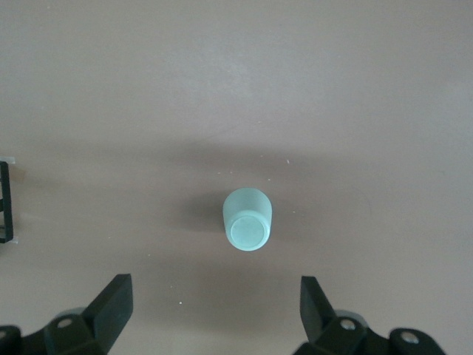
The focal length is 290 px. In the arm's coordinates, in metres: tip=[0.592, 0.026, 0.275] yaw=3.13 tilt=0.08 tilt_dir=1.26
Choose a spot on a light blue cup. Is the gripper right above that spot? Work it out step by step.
Light blue cup: pixel (247, 206)
Where the gripper would land: (233, 182)
Offset right in the picture ≈ 0.019 m
Offset up in the picture ≈ -0.020 m
Picture right, in the arm's axes = (cos(yaw), sin(yaw)) = (cos(3.13), sin(3.13)) = (-1.000, 0.012)
Picture up, in the arm's axes = (-sin(yaw), cos(yaw)) = (-0.012, -1.000)
Move = offset right · picture right + offset up · picture up = 0.019 · (-1.000, 0.012) + (-0.020) · (-0.012, -1.000) = (-0.019, 0.020) m
New position = tip + move = (0.592, 0.026) + (-0.019, 0.020) = (0.573, 0.046) m
Length of the move = √((-0.019)² + 0.020²) = 0.028 m
Lined up (within 0.02 m)? 0.028 ≥ 0.02, so no
